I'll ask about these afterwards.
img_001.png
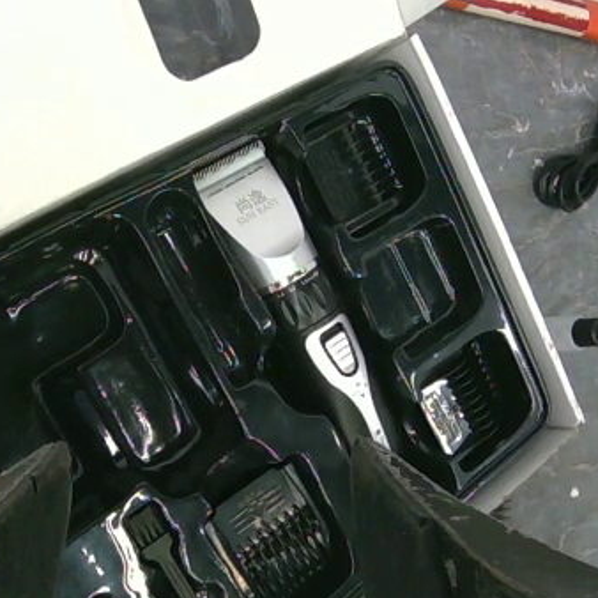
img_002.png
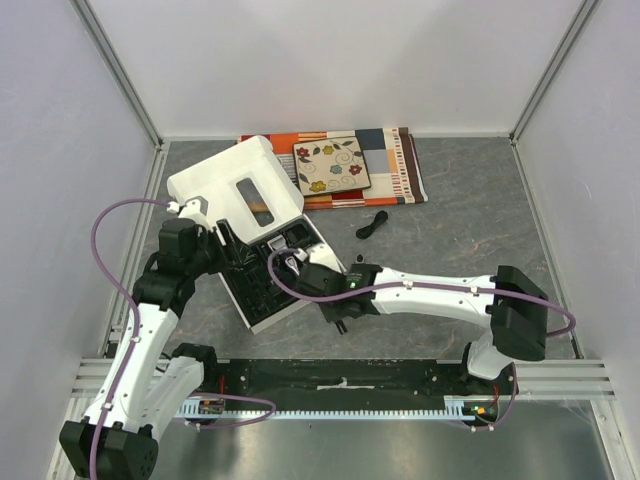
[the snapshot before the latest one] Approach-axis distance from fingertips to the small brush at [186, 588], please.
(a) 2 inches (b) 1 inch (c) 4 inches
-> b
